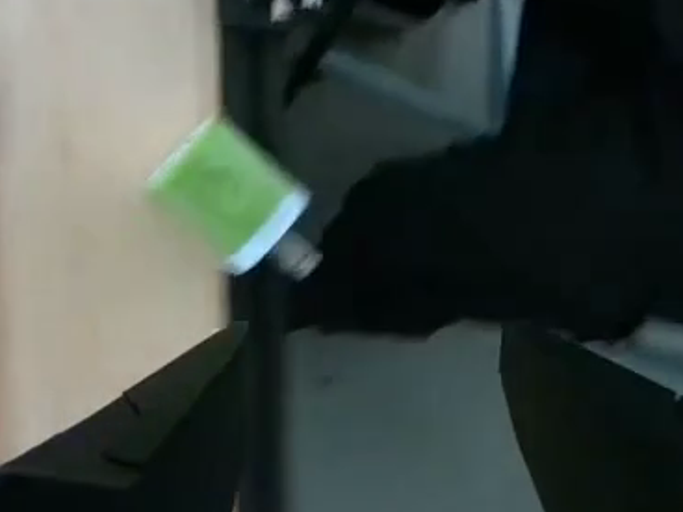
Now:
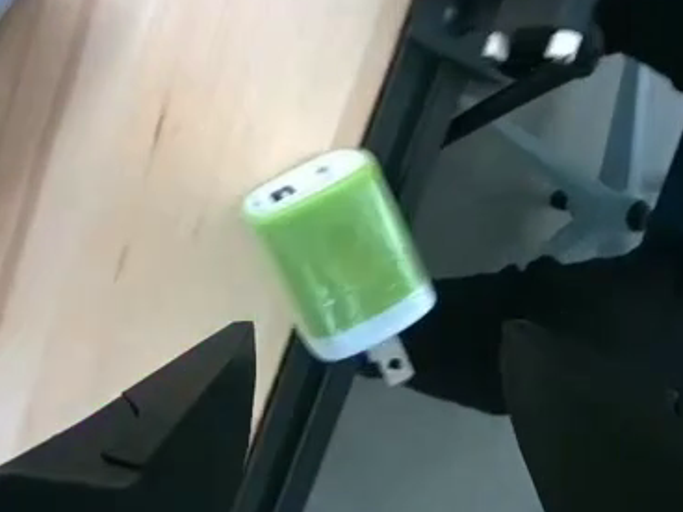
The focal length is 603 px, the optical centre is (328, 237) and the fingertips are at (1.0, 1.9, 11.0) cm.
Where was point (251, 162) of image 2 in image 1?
[142, 155]
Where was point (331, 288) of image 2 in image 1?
[226, 217]
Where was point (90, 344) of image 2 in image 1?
[77, 332]
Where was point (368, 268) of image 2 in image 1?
[247, 189]
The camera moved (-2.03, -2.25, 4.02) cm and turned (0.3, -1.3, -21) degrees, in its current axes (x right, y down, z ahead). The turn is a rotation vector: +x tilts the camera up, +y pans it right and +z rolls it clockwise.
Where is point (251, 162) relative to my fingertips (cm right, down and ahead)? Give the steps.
Same point in image 1: (142, 155)
Lens distortion: small
Without the rotation = (142, 155) rotated by (-0.3, 1.3, 21) degrees = (198, 100)
Shift in y = 100 - 162 = -62 px
Pixels from centre = 100 - 237 = -137 px
Depth = (focal length * move down - pixels from centre * move ahead) / shift = (603 * (-2.25) - (-137) * 4.02) / (-62) = (-1356.75 - (-550.74)) / (-62) = -806.01 / (-62) = 13.0 cm
Right of the camera = (x - centre x) * depth / focal length = (251 - 328) * 13.0 / 603 = -1.7 cm
Down from the camera = (y - centre y) * depth / focal length = (162 - 237) * 13.0 / 603 = -1.6 cm
Offset = (right, down, depth) - fingertips = (-1.7, -1.6, 13.0) - (1.0, 1.9, 11.0) = (-2.7, -3.5, 2.0) cm
Between the fingers? no
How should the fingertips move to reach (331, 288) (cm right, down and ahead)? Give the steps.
Same point in image 1: (226, 217)
Lens distortion: small
Without the rotation = (226, 217) rotated by (-0.3, 1.3, 21) degrees = (253, 188)
Shift in y = 188 - 288 = -100 px
Pixels from centre = 188 - 237 = -49 px
Depth = (focal length * move down - pixels from centre * move ahead) / shift = (603 * (-2.25) - (-49) * 4.02) / (-100) = (-1356.75 - (-196.98)) / (-100) = -1159.77 / (-100) = 11.6 cm
Right of the camera = (x - centre x) * depth / focal length = (331 - 328) * 11.6 / 603 = 0.1 cm
Down from the camera = (y - centre y) * depth / focal length = (288 - 237) * 11.6 / 603 = 1.0 cm
Offset = (right, down, depth) - fingertips = (0.1, 1.0, 11.6) - (1.0, 1.9, 11.0) = (-0.9, -0.9, 0.6) cm
Between the fingers? maybe
